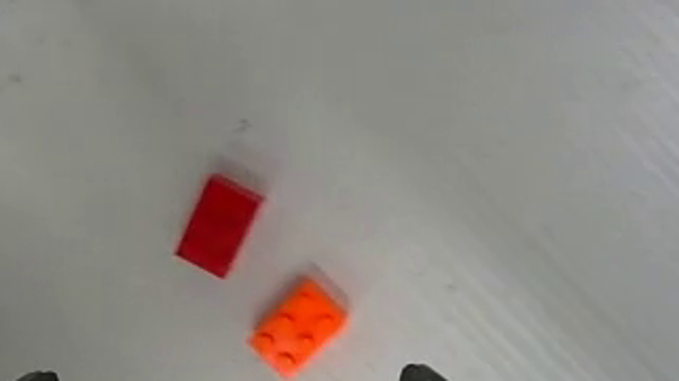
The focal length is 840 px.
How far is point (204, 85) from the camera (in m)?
0.23
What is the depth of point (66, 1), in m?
0.23
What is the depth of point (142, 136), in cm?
23.1
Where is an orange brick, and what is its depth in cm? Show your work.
Location: (307, 318)
Opposite edges: (264, 360), (329, 296)
Span in the image = sqrt((329 - 264)**2 + (360 - 296)**2) = 91 px
Real span ~ 2.5 cm
Depth = focal length * real span / span in the image = 840 * 2.5 / 91 = 23.1 cm
